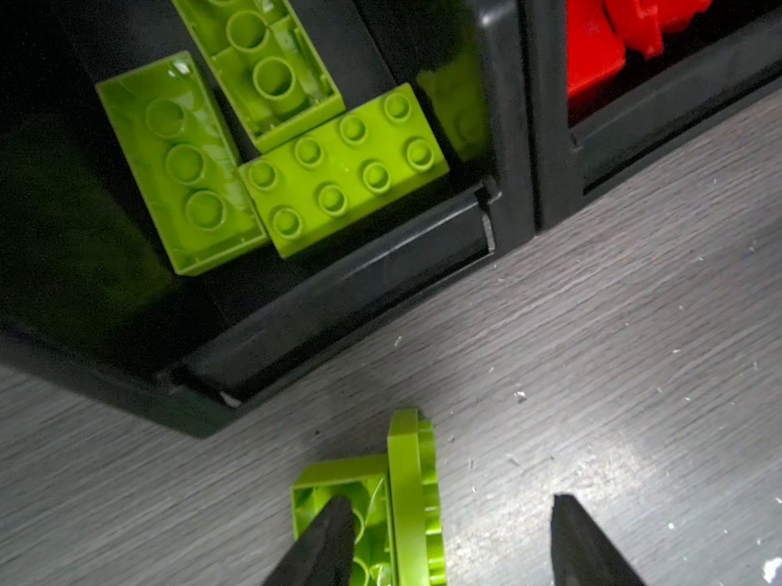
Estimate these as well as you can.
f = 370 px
Facing the camera, which way do I nudge the lime green lego @ x=370, y=157 so it gets nearer the lime green plastic brick @ x=163, y=113, my right or left?
Right.
From the camera's view, which way should the lime green lego @ x=370, y=157 not be slid if it is meant to get closer to the lime green plastic brick @ x=163, y=113 sideways: right or left?
Right.
Within the frame, could more equal-width items be lined up side by side to the right of the outer black bin @ x=41, y=279 than to its left?
Yes.
